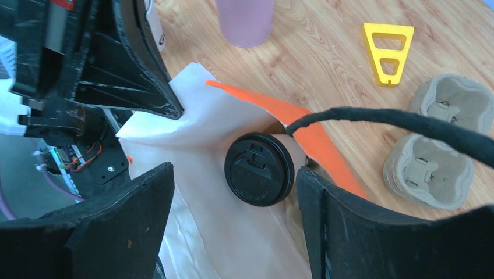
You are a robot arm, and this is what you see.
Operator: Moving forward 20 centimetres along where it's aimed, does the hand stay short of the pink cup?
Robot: yes
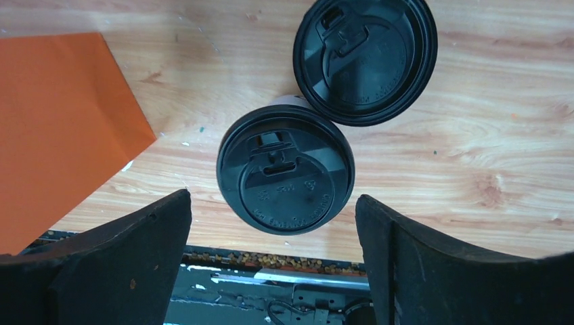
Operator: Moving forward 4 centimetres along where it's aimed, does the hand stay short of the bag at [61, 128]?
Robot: yes
